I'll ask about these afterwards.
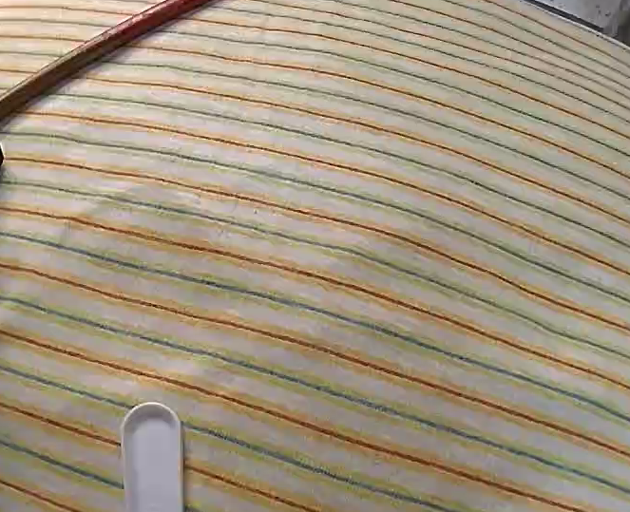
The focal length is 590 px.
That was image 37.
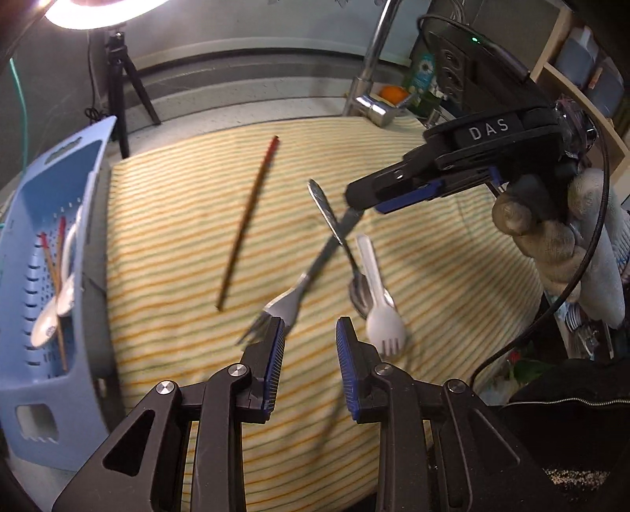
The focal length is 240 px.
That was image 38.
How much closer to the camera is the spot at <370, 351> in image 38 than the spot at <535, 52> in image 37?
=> 11.0 cm.
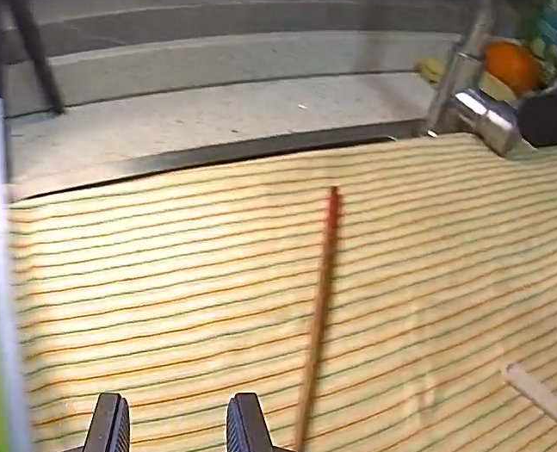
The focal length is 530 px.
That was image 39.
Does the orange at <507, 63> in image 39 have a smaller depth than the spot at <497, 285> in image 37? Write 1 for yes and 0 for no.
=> 0
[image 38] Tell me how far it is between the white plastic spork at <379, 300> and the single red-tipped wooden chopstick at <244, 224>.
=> Roughly 13.1 cm.
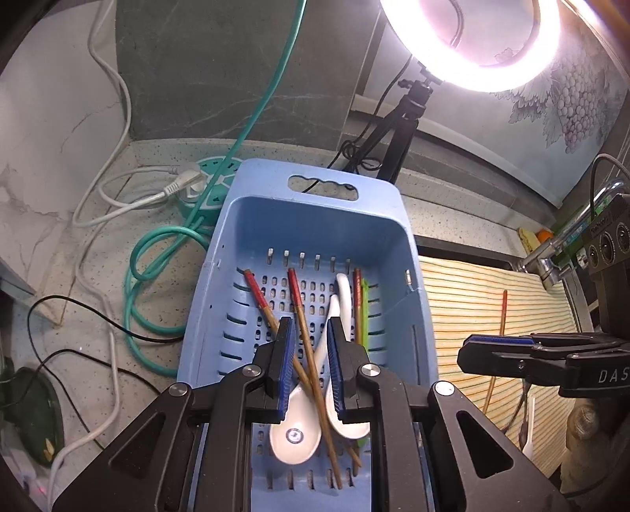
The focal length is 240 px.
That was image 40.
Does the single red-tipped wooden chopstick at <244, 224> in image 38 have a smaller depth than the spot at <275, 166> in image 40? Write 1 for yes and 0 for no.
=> 1
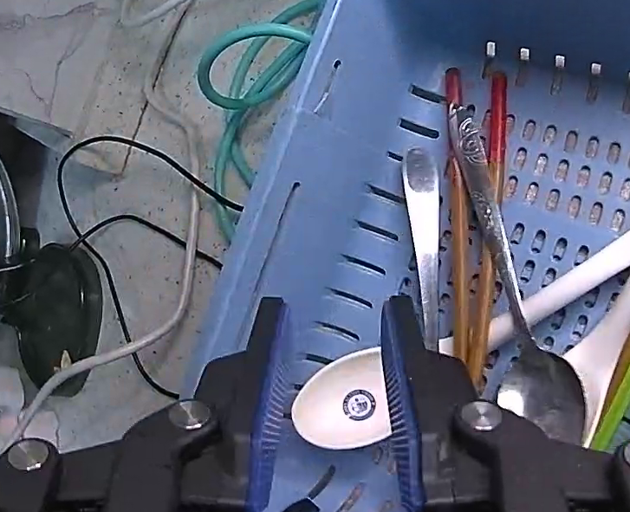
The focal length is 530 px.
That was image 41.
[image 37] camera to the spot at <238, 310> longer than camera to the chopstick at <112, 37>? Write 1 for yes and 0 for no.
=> 0
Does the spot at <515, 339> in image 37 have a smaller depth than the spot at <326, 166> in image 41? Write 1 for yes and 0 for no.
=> 1
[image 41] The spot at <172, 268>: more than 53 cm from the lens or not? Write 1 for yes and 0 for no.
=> 0
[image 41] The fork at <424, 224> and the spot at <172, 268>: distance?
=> Roughly 18.9 cm.
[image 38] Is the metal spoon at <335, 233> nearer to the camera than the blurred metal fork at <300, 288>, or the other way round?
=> The blurred metal fork.
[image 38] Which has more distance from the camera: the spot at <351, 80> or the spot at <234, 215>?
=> The spot at <351, 80>.
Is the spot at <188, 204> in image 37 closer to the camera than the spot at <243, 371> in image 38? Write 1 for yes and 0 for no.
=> 0
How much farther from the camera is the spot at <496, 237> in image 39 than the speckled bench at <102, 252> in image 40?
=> 13.2 cm.
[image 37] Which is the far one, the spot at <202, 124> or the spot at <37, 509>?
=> The spot at <202, 124>.
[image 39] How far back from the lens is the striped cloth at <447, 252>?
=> Roughly 34.0 cm.
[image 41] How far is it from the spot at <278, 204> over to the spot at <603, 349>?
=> Roughly 14.2 cm.
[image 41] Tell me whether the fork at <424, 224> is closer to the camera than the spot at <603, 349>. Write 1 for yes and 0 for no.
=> 0
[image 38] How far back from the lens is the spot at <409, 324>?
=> Roughly 18.4 cm.
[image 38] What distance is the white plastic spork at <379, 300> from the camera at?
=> Roughly 19.1 cm.
